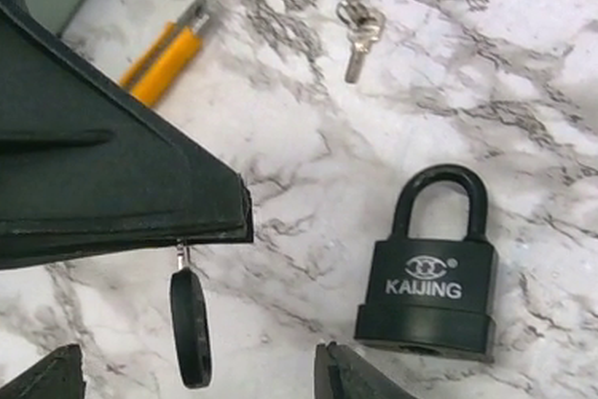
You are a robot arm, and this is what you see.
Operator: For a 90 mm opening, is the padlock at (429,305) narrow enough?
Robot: yes
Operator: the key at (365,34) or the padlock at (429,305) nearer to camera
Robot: padlock
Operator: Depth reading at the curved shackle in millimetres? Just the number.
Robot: 286
